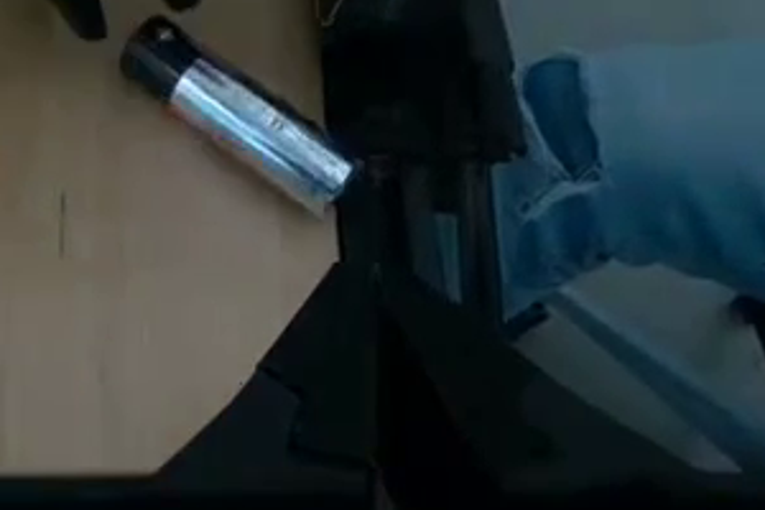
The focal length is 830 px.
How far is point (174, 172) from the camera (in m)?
0.160
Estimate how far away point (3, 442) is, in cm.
12.7
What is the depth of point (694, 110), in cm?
54.3
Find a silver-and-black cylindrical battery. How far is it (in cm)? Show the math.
Pixel: (218, 100)
Endpoints: (130, 37), (344, 190)
Span in the image = √((344 - 130)² + (190 - 37)²) = 263 px
Real span ≈ 5.2 cm
Distance from the camera = focal length × real span / span in the image = 830 × 5.2 / 263 = 16.4 cm
